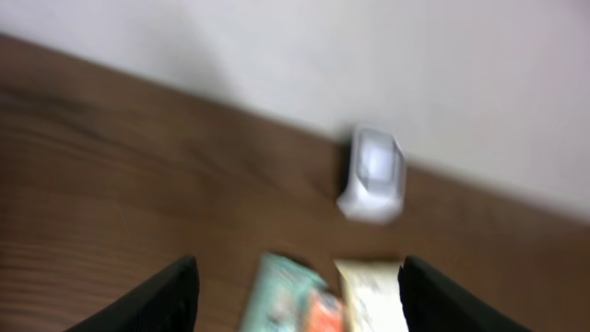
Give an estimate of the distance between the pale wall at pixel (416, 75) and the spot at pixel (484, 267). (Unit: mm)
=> My estimate is 407 millimeters.
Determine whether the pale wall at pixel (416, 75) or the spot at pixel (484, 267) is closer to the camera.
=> The pale wall at pixel (416, 75), by the look of it.
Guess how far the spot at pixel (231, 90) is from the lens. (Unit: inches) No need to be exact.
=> 20 inches.
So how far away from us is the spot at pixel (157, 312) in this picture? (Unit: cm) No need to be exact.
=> It's 7 centimeters away.
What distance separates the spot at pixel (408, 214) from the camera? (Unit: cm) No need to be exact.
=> Approximately 56 centimeters.
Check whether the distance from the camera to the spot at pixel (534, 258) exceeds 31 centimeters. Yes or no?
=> yes
